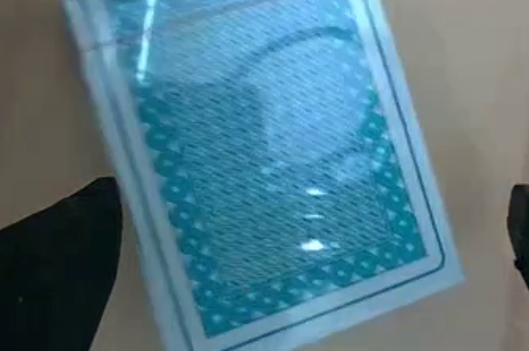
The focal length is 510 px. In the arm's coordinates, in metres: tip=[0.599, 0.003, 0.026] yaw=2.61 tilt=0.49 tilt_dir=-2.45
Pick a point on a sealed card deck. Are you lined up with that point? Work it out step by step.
Sealed card deck: at (260, 125)
Spot straight below the gripper: (319, 203)
Error right in the picture ≈ -0.014 m
Error up in the picture ≈ 0.016 m
Picture right, in the arm's axes = (cos(yaw), sin(yaw)) = (cos(2.61), sin(2.61)) = (-0.862, 0.507)
Picture up, in the arm's axes = (-sin(yaw), cos(yaw)) = (-0.507, -0.862)
Move = error right × picture right + error up × picture up = -0.014 × (-0.862, 0.507) + 0.016 × (-0.507, -0.862) = (0.004, -0.021) m
Goal = tip + move = (0.599, 0.003) + (0.004, -0.021) = (0.603, -0.018) m
Distance to move = √(0.004² + (-0.021)²) = 0.021 m
Lined up (within 0.02 m)? 0.021 ≥ 0.02, so no
